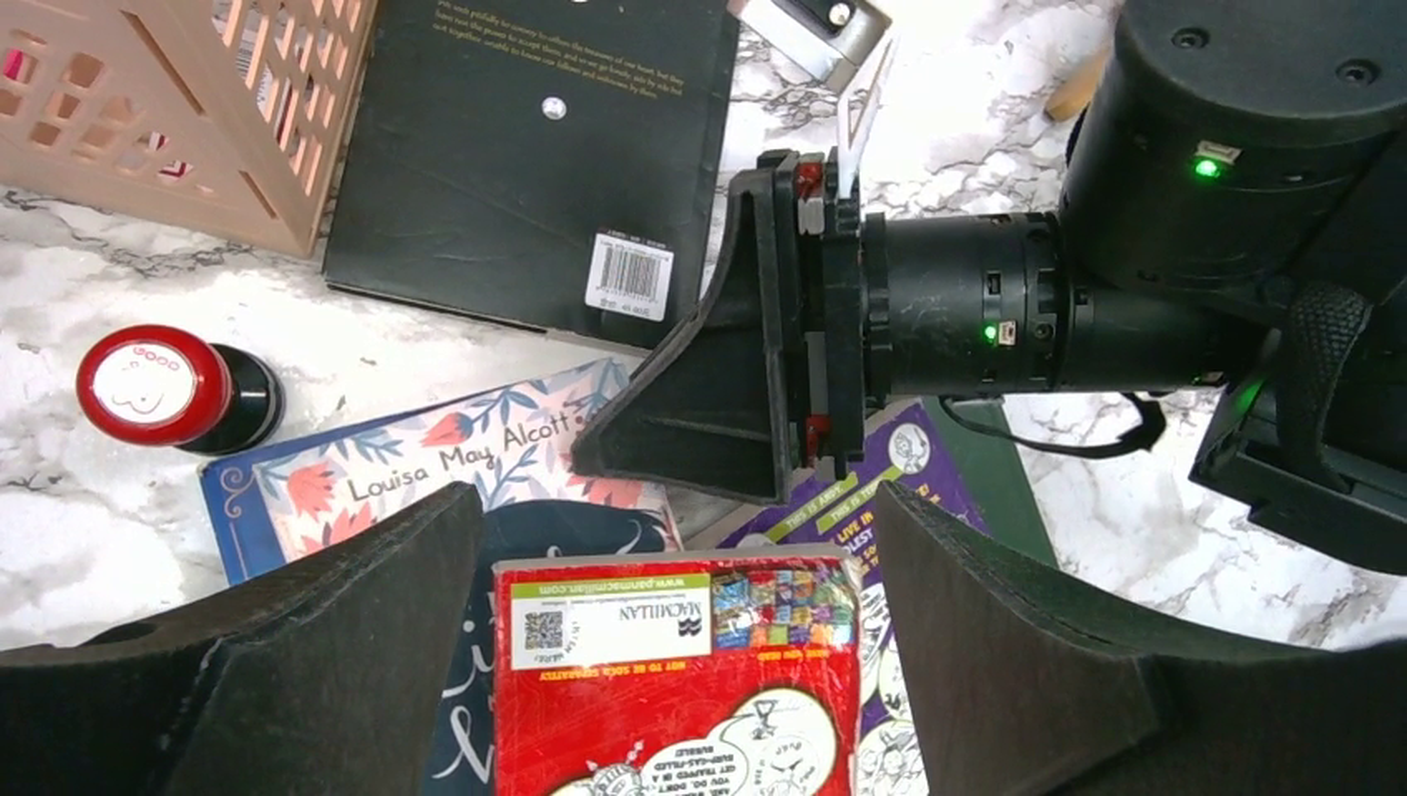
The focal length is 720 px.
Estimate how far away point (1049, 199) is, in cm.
41.9
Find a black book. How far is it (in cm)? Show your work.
Location: (525, 198)
Edges: (356, 125), (715, 179)
Apparent size = √((715 - 356)² + (179 - 125)²) = 363 px
True size ≈ 15.0 cm
Distance from the camera = focal length · true size / apparent size = 720 · 15.0 / 363 = 29.8 cm
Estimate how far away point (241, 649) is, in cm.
7.1
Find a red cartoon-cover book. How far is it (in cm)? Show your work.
Location: (676, 667)
Edges: (496, 669), (858, 669)
Apparent size = 858 - 496 = 362 px
True size ≈ 12.6 cm
Distance from the camera = focal length · true size / apparent size = 720 · 12.6 / 362 = 25.1 cm
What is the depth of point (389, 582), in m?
0.103
